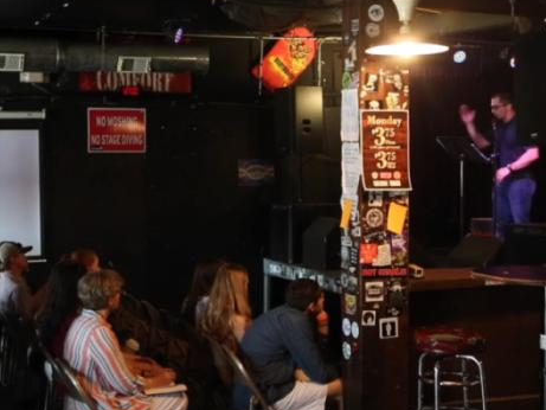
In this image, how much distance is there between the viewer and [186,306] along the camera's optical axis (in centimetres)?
582

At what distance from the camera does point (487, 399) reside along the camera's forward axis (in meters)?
5.44

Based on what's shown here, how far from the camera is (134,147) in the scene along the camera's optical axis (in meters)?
8.78

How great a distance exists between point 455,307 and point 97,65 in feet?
12.7

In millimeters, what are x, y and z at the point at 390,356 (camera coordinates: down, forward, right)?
(819, 5150, 635)

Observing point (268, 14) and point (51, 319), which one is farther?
point (268, 14)

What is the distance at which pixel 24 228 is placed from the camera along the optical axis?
332 inches

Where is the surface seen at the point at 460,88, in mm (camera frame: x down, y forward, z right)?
(-1249, 10184, 2002)

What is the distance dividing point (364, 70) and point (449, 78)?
537cm

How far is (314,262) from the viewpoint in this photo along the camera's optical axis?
24.9ft

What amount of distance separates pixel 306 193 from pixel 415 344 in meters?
4.34

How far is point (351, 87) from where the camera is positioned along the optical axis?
508 cm

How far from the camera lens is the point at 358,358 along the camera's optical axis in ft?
16.7

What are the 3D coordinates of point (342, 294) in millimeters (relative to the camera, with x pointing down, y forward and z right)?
(494, 5235, 385)

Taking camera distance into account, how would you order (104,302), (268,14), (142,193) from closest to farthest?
1. (104,302)
2. (268,14)
3. (142,193)

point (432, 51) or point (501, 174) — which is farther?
point (501, 174)

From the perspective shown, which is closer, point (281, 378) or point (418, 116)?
point (281, 378)

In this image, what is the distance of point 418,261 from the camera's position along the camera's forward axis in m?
7.33

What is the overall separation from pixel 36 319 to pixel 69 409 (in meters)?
0.85

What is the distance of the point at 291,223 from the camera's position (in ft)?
26.4

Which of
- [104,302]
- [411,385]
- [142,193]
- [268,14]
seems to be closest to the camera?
[104,302]

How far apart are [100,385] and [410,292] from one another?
182 cm

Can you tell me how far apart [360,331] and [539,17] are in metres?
2.26
